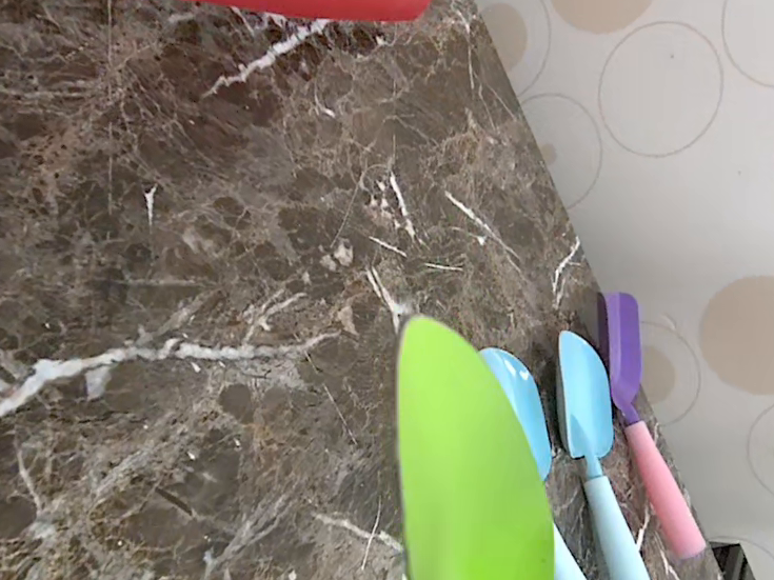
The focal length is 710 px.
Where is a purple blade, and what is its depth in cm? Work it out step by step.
Position in the image: (619, 308)
Endpoints: (617, 293), (626, 423)
Span in the image = √((626 − 617)² + (423 − 293)²) = 130 px
True span ≈ 10.1 cm
Distance from the camera = focal length × true span ÷ span in the image = 710 × 10.1 ÷ 130 = 55.2 cm
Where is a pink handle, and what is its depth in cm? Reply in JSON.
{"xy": [668, 501], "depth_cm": 54.7}
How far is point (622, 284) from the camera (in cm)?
68.6
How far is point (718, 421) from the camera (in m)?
0.68
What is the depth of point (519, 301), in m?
0.51
